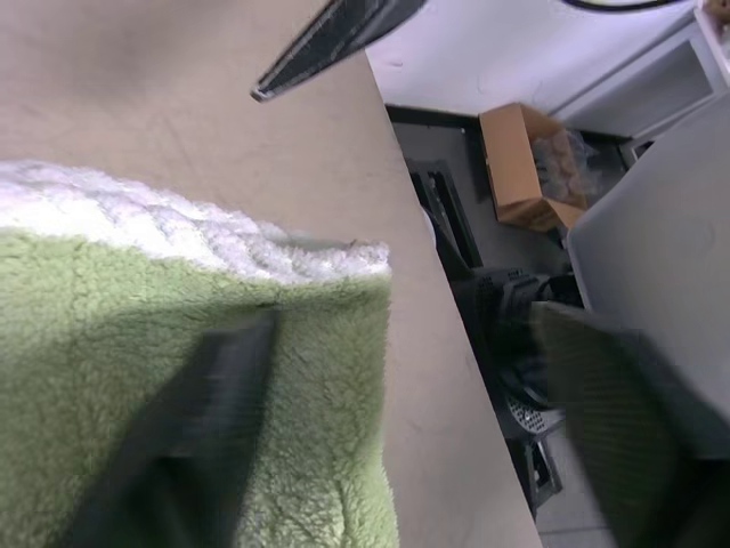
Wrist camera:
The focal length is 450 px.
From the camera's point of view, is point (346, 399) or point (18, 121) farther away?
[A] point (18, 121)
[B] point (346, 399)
[A]
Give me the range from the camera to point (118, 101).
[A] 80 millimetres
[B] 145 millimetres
[B]
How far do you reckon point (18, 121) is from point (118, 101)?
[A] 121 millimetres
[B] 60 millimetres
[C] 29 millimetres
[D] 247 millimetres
[C]
